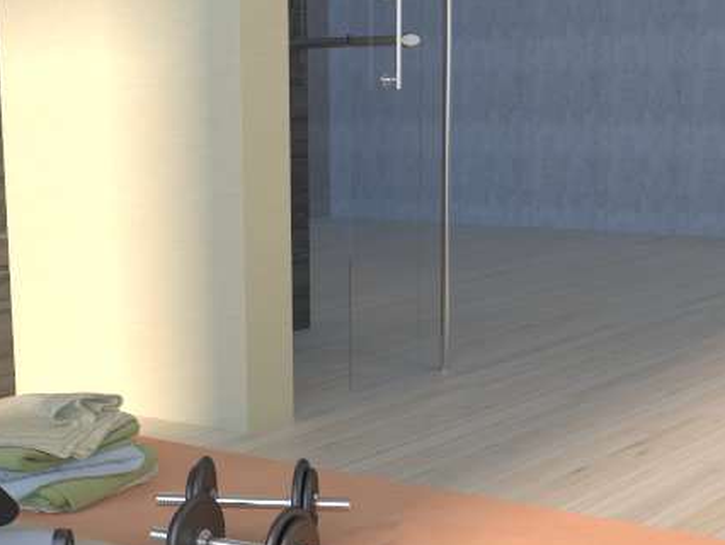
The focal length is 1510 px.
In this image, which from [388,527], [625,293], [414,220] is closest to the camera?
[388,527]

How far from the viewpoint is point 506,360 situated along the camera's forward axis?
16.1 ft

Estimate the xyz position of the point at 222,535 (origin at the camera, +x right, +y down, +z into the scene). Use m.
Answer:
(-0.26, 0.48, 2.75)

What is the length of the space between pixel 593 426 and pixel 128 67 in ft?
5.05

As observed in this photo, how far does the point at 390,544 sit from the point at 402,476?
533 millimetres

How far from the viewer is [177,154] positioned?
393 centimetres

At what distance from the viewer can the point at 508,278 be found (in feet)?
22.8

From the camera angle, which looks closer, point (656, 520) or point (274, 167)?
point (656, 520)

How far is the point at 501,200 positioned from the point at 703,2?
1.68m

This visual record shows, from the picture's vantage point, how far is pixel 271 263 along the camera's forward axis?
394 cm

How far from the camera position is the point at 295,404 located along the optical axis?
167 inches

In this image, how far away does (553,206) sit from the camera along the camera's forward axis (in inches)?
364

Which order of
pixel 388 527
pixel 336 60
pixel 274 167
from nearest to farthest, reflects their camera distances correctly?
pixel 388 527
pixel 274 167
pixel 336 60

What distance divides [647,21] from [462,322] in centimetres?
370

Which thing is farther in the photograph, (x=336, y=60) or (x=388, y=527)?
(x=336, y=60)

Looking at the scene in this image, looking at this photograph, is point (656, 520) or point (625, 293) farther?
point (625, 293)

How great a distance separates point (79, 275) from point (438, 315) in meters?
1.14

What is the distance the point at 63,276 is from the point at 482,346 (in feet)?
5.20

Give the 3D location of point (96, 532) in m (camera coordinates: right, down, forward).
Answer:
(-0.54, 0.53, 3.02)

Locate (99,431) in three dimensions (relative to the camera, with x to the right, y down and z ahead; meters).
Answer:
(-0.57, 0.35, 3.24)

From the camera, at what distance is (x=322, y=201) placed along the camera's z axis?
16.3 feet

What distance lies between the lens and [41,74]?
13.7 ft

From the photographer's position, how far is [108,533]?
301cm
